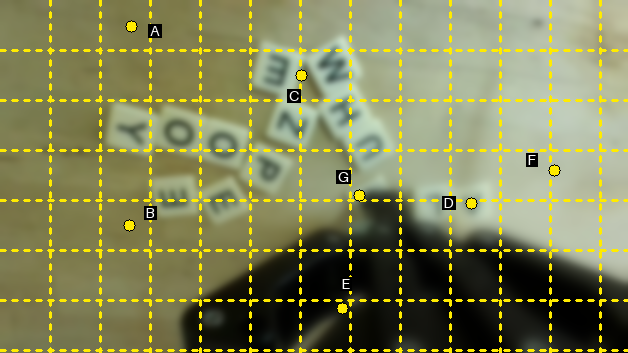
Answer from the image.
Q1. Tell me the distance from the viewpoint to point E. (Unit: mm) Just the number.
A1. 123

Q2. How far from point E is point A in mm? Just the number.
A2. 134

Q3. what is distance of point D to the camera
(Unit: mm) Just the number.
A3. 178

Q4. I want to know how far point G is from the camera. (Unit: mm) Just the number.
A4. 173

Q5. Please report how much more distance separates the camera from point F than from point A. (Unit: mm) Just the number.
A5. 36

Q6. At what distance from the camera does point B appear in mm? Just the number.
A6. 168

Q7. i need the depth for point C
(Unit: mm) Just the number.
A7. 153

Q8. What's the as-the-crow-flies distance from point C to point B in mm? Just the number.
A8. 105

